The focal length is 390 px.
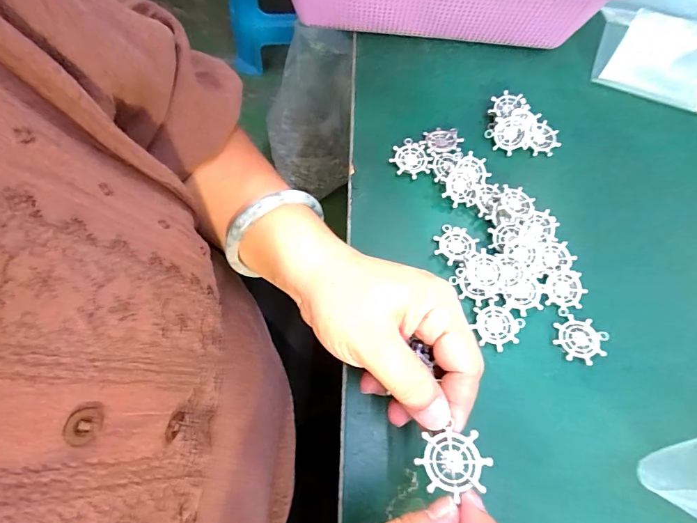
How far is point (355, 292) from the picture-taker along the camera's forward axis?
0.192 m

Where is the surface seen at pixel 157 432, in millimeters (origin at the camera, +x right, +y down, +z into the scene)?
(-78, 69, 160)

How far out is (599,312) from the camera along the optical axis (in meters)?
0.283

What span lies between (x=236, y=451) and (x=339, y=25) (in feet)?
1.137

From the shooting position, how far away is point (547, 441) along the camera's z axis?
0.255 metres

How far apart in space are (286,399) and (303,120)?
921mm

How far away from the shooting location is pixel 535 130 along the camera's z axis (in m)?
0.323

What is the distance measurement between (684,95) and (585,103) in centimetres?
8.7

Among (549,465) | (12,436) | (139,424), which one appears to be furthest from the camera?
(549,465)

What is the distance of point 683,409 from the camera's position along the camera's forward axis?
0.837 ft

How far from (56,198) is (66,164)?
0.017 metres

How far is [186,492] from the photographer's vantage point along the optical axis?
0.174 m

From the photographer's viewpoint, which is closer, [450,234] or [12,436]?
[12,436]

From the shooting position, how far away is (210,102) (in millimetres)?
243

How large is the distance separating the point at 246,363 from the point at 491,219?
8.13 inches

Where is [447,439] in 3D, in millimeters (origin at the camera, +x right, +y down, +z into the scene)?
(47, 85, 190)

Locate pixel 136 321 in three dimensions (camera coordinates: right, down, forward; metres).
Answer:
(-0.085, 0.024, 0.158)

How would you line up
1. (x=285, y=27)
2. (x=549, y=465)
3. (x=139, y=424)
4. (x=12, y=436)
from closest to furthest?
(x=12, y=436), (x=139, y=424), (x=549, y=465), (x=285, y=27)

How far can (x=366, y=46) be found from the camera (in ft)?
1.140

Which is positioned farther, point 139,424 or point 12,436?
point 139,424

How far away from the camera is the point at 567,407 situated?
0.860 feet

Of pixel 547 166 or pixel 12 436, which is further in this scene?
pixel 547 166

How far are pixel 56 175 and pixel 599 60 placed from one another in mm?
425
